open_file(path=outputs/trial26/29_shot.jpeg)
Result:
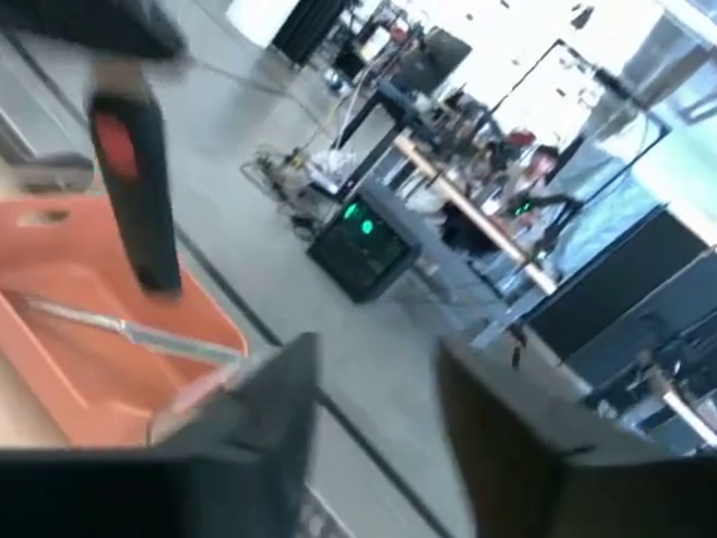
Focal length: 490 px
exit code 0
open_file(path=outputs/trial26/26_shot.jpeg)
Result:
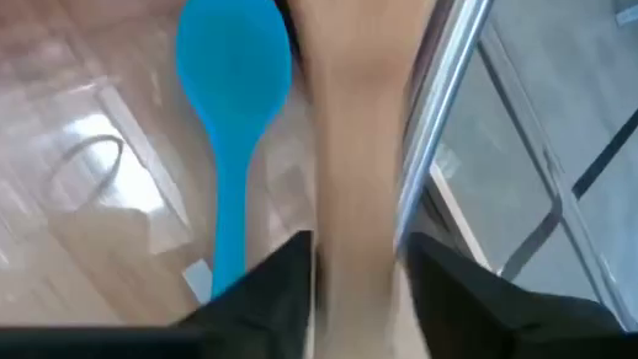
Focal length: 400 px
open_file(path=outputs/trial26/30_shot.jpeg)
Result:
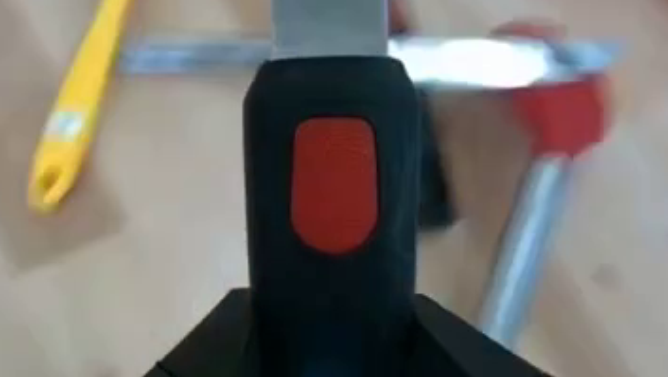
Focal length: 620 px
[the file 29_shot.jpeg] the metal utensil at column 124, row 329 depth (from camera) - 15 inches
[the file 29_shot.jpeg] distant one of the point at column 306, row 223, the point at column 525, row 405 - The point at column 306, row 223
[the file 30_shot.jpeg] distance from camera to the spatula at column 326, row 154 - 3 inches
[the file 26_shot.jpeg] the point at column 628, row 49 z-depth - 89 inches
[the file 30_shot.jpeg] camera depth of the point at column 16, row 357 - 8 inches
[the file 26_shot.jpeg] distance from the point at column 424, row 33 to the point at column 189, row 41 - 3 inches
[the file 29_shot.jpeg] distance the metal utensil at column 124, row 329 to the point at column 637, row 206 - 178 inches
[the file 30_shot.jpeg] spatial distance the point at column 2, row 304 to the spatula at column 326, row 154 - 7 inches
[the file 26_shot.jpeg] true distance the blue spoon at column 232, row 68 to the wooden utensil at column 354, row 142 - 3 inches
